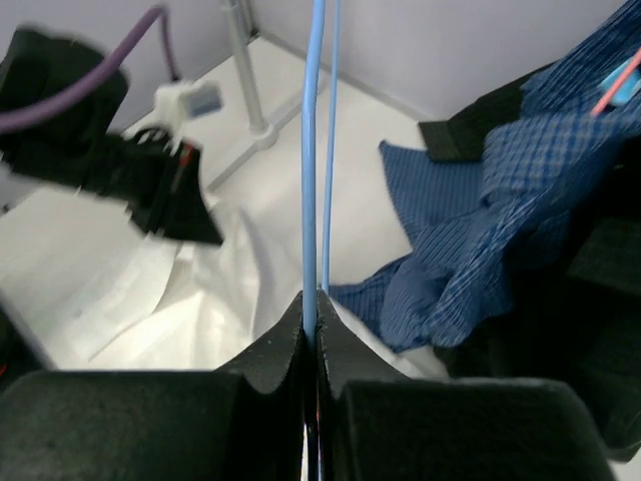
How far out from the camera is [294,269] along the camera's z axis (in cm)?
59.3

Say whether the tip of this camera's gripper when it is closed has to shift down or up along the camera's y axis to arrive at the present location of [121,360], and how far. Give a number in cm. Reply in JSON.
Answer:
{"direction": "down", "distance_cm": 14.3}

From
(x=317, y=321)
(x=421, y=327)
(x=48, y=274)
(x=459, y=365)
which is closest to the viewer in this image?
(x=317, y=321)

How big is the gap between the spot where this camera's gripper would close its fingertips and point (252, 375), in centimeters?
7.6

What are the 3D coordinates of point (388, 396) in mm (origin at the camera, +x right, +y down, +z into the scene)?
(6, 13, 33)

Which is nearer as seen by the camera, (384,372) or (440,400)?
(440,400)

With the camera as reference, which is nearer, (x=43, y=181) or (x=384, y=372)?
(x=384, y=372)

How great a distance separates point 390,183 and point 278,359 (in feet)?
1.98

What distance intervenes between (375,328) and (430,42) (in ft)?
1.56

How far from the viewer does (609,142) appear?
20.8 centimetres

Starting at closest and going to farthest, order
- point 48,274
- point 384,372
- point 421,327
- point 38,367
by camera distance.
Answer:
1. point 384,372
2. point 421,327
3. point 38,367
4. point 48,274

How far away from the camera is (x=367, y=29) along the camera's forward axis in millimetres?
716

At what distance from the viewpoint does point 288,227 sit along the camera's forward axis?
63.8 centimetres

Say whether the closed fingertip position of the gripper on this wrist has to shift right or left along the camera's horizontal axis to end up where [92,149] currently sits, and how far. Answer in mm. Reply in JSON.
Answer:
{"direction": "left", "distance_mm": 177}

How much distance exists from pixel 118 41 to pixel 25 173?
0.56 metres

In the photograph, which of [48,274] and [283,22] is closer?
[48,274]

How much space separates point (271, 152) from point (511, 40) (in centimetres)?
41.7

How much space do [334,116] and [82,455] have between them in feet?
2.46

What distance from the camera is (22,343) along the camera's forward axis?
1.846 ft

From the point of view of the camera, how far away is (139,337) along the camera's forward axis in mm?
560

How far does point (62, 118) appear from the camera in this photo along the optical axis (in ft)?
0.91

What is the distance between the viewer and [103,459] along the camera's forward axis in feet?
0.10

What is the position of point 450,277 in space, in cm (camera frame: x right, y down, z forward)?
(15.5, 4.0, 46.7)

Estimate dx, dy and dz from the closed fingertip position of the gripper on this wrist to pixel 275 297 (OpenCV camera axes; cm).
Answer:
(-6.1, 5.8, 42.8)

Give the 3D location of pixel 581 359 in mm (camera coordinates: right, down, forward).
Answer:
(181, 80, 269)

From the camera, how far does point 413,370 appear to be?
51.6cm

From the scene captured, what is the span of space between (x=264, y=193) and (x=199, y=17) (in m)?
0.45
